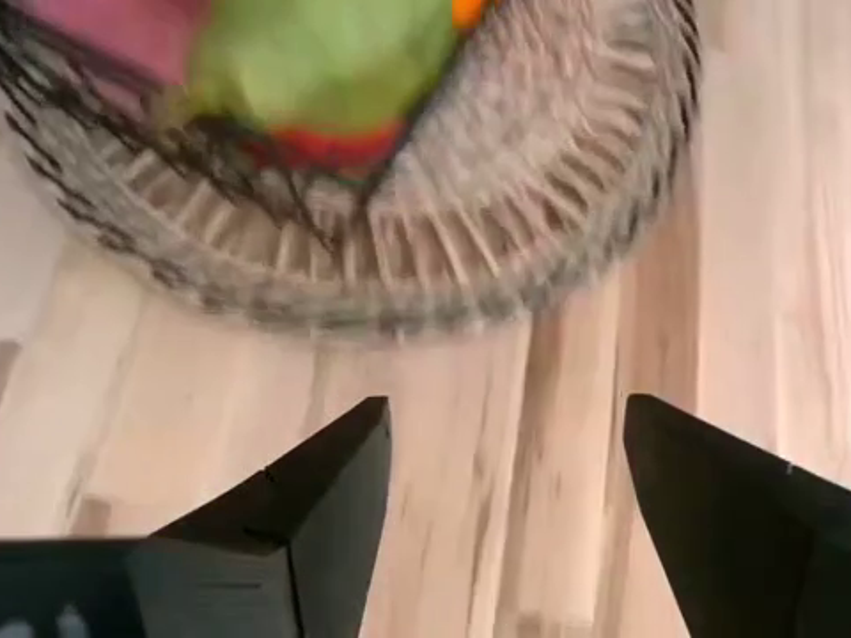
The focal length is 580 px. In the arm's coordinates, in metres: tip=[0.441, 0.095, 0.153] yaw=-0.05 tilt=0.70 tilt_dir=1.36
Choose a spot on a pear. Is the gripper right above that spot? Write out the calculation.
Pear: pixel (330, 62)
Where the gripper would land: (440, 471)
Gap right in the image ≈ -0.044 m
Gap up in the image ≈ 0.097 m
Image right, in the arm's axes = (cos(yaw), sin(yaw)) = (cos(-0.05), sin(-0.05)) = (0.999, -0.050)
Image up, in the arm's axes = (-sin(yaw), cos(yaw)) = (0.050, 0.999)
Move = gap right * image right + gap up * image up = -0.044 * (0.999, -0.050) + 0.097 * (0.050, 0.999) = (-0.039, 0.099) m
Target = tip + move = (0.441, 0.095) + (-0.039, 0.099) = (0.402, 0.194) m
Length of the move = sqrt((-0.039)^2 + 0.099^2) = 0.106 m
Lined up (within 0.02 m)? 0.106 >= 0.02, so no
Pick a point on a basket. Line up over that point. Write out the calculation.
Basket: pixel (100, 169)
Where the gripper would land: (440, 471)
Gap right in the image ≈ -0.162 m
Gap up in the image ≈ 0.133 m
Image right, in the arm's axes = (cos(yaw), sin(yaw)) = (cos(-0.05), sin(-0.05)) = (0.999, -0.050)
Image up, in the arm's axes = (-sin(yaw), cos(yaw)) = (0.050, 0.999)
Move = gap right * image right + gap up * image up = -0.162 * (0.999, -0.050) + 0.133 * (0.050, 0.999) = (-0.155, 0.141) m
Target = tip + move = (0.441, 0.095) + (-0.155, 0.141) = (0.286, 0.236) m
Length of the move = sqrt((-0.155)^2 + 0.141^2) = 0.210 m
Already lined up (within 0.02 m)? 0.210 >= 0.02, so no
